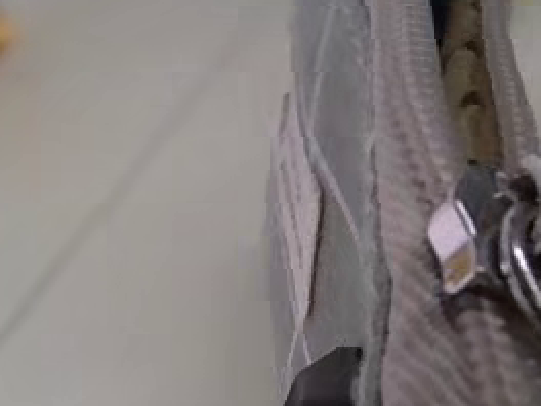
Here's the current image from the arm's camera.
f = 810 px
The distance from the camera to point column 519, row 302 is 0.060 m.
The distance from the camera to point column 427, row 19 is 0.096 m.
Taking depth into account, point column 171, row 150 and point column 539, row 335 are 0.297 m apart.
